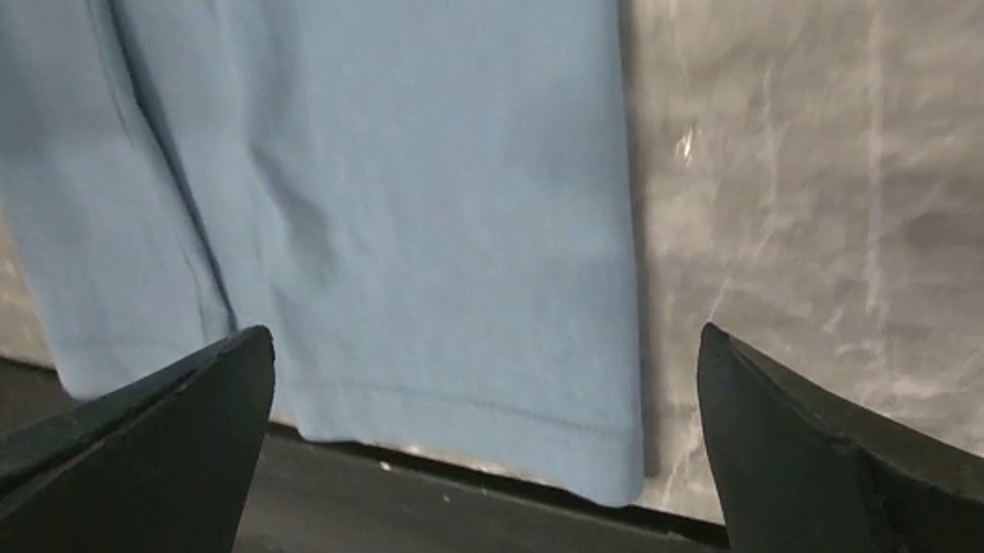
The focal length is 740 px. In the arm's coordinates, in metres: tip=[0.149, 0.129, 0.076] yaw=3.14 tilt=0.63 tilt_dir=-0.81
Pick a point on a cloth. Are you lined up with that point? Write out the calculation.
Cloth: at (287, 55)
Going straight down, the gripper lands at: (601, 227)
Error right in the picture ≈ -0.104 m
Error up in the picture ≈ 0.040 m
Picture right, in the arm's axes = (cos(yaw), sin(yaw)) = (cos(3.14), sin(3.14)) = (-1.000, 0.002)
Picture up, in the arm's axes = (-sin(yaw), cos(yaw)) = (-0.002, -1.000)
Move = error right · picture right + error up · picture up = -0.104 · (-1.000, 0.002) + 0.040 · (-0.002, -1.000) = (0.104, -0.040) m
New position = tip + move = (0.149, 0.129) + (0.104, -0.040) = (0.253, 0.089) m
Length of the move = √(0.104² + (-0.040)²) = 0.111 m
Lined up (within 0.02 m)? 0.111 ≥ 0.02, so no
